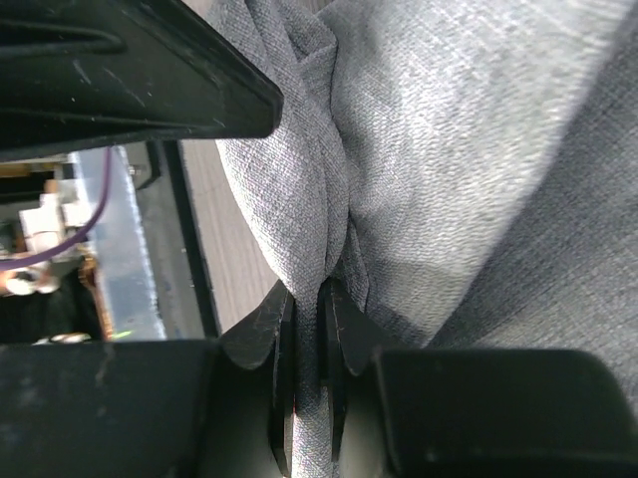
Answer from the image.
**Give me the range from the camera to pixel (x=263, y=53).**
0.116 metres

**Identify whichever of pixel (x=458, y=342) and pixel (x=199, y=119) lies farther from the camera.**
Pixel (x=458, y=342)

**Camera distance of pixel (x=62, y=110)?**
0.086 metres

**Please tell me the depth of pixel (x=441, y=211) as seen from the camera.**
0.097 metres

